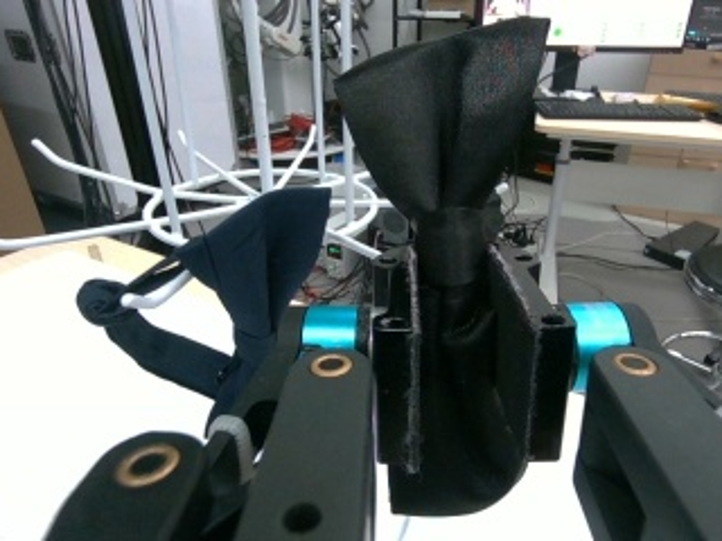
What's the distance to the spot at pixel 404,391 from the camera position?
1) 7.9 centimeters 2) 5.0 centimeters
1
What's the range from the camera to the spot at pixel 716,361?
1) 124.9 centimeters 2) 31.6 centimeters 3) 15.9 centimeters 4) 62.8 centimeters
1
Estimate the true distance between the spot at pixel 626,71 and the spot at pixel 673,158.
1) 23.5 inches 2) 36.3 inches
1
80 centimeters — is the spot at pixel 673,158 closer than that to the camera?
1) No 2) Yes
1
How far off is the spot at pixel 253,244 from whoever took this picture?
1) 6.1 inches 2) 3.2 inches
1
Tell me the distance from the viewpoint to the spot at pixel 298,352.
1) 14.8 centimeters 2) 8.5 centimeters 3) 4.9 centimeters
2
